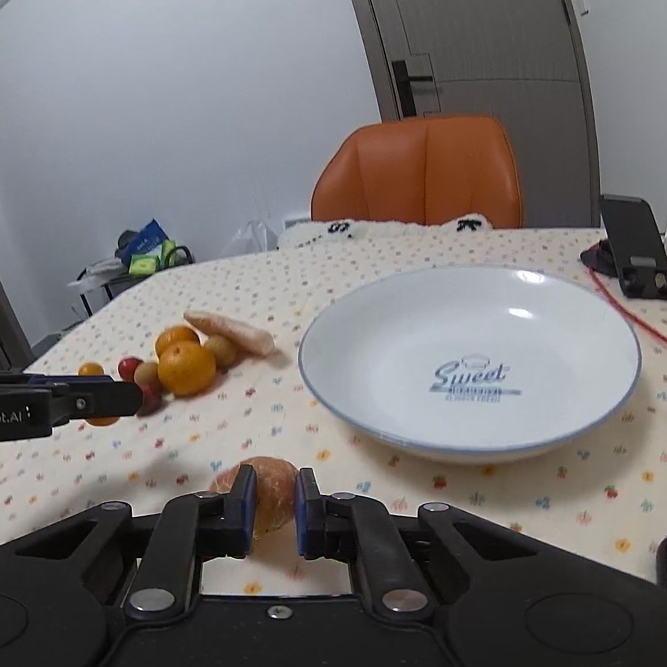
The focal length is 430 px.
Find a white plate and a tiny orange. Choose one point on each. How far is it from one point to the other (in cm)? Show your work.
White plate: pixel (457, 365), depth ≈ 26.3 cm
Tiny orange: pixel (178, 334), depth ≈ 34.8 cm
Gap in the image plane ≈ 20.0 cm
Depth gap = 34.8 - 26.3 = 8.5 cm
Straight-line distance = √(gap in the image plane² + depth gap²) = √(20.0² + 8.5²) = 21.7 cm
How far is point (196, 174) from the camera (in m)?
1.82
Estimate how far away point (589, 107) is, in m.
1.11
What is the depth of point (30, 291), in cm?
254.8
